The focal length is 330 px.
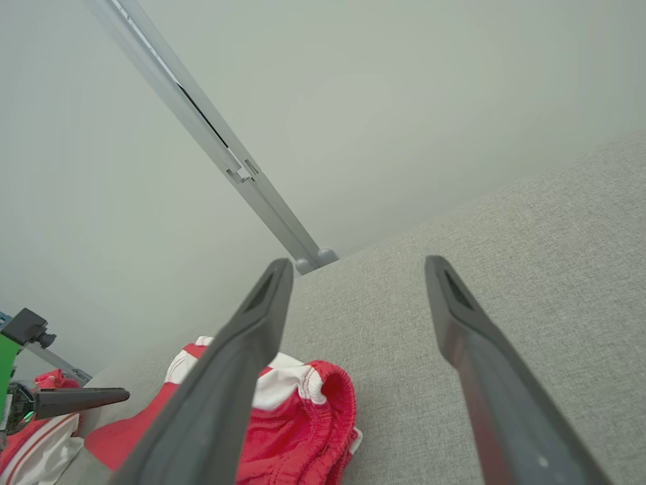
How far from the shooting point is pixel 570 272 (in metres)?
0.241

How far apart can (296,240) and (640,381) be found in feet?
2.239

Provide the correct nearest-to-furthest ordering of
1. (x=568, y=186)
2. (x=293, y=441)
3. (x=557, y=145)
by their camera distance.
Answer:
(x=293, y=441)
(x=568, y=186)
(x=557, y=145)

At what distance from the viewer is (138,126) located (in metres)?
0.692

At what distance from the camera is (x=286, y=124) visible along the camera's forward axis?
0.650 metres

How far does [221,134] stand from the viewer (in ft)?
2.228

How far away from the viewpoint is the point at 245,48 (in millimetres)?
587

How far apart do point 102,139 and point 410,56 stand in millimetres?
643

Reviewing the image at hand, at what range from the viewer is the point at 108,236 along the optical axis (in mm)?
863

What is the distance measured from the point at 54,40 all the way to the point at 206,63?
289mm

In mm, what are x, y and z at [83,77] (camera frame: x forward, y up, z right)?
(650, 318, -459)

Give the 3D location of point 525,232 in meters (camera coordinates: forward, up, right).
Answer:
(0.300, 0.009, 0.192)

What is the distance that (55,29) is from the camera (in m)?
0.608

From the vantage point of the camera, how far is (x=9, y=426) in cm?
33.4

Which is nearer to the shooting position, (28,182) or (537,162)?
(537,162)

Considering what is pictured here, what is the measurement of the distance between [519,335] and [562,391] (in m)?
0.047

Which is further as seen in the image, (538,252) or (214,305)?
(214,305)

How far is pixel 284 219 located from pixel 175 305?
17.74 inches

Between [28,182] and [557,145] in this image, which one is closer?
[557,145]

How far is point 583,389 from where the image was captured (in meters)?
0.181

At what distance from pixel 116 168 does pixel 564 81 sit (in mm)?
907

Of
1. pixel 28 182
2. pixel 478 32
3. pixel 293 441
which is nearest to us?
pixel 293 441

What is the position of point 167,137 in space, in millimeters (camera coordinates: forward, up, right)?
(697, 216, -317)
